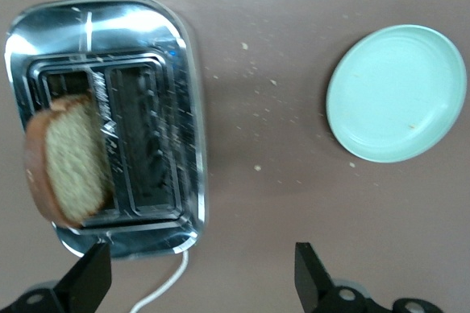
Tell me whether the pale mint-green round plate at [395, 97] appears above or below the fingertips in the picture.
Above
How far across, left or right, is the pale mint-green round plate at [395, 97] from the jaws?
Right by 26.5 cm
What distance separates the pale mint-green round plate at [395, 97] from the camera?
46.1 cm
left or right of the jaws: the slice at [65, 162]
Left
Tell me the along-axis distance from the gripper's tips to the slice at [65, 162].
8.4 cm
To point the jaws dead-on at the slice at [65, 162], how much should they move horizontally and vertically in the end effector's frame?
Left by 11.5 cm, up by 3.1 cm
